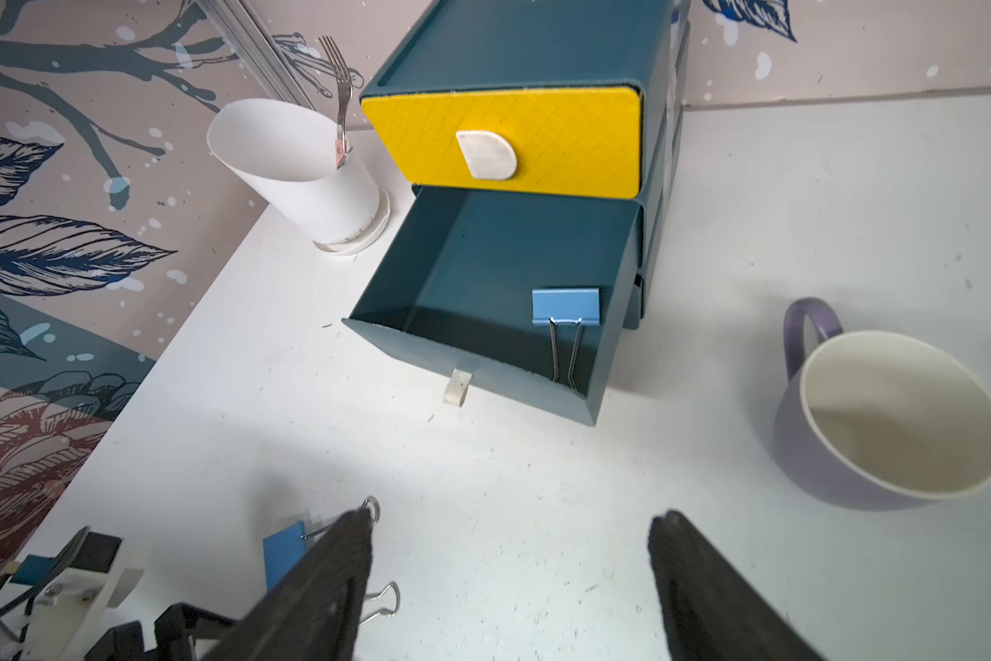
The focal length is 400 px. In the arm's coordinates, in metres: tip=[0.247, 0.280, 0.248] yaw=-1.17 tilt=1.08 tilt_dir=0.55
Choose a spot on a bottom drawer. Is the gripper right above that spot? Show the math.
Bottom drawer: pixel (479, 245)
Spot straight below the gripper: (594, 575)
Offset right in the image: about -0.068 m
Offset up in the image: about 0.233 m
Image right, in the arm's axes = (cos(yaw), sin(yaw)) = (cos(-1.17), sin(-1.17)) = (0.390, -0.921)
Image up, in the arm's axes = (-sin(yaw), cos(yaw)) = (0.921, 0.390)
Move = offset right * image right + offset up * image up = -0.068 * (0.390, -0.921) + 0.233 * (0.921, 0.390) = (0.188, 0.153) m
Goal = tip + move = (0.247, 0.280) + (0.188, 0.153) = (0.435, 0.433) m
Distance to move = sqrt(0.188^2 + 0.153^2) = 0.242 m
Lined up (within 0.02 m)? 0.242 >= 0.02, so no
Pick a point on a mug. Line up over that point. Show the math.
Mug: pixel (888, 429)
Spot straight below the gripper: (594, 575)
Offset right in the image: about 0.197 m
Offset up in the image: about 0.072 m
Image right, in the arm's axes = (cos(yaw), sin(yaw)) = (cos(-1.17), sin(-1.17)) = (0.390, -0.921)
Image up, in the arm's axes = (-sin(yaw), cos(yaw)) = (0.921, 0.390)
Move = offset right * image right + offset up * image up = 0.197 * (0.390, -0.921) + 0.072 * (0.921, 0.390) = (0.143, -0.153) m
Goal = tip + move = (0.247, 0.280) + (0.143, -0.153) = (0.390, 0.127) m
Distance to move = sqrt(0.143^2 + (-0.153)^2) = 0.209 m
Lined up to begin with (within 0.02 m)? 0.209 >= 0.02, so no
